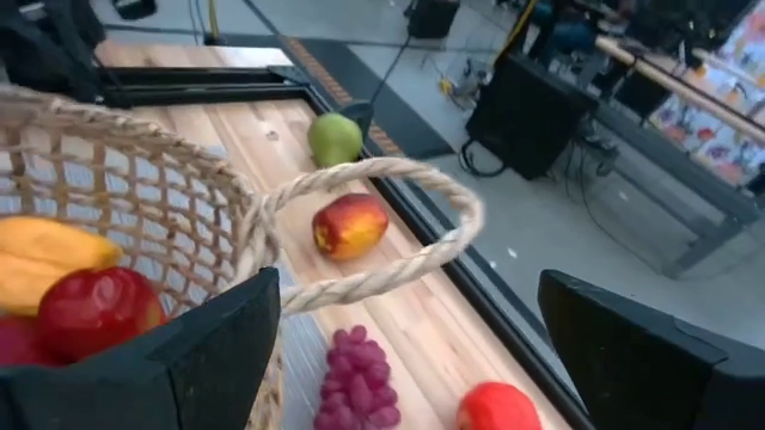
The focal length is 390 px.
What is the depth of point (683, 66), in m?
2.089
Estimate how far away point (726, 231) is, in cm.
211.8
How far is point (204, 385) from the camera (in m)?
0.067
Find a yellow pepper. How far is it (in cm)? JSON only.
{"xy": [49, 249], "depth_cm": 27.2}
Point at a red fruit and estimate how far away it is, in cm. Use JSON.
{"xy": [99, 306], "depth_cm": 25.0}
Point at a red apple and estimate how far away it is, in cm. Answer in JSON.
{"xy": [352, 220], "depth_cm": 43.5}
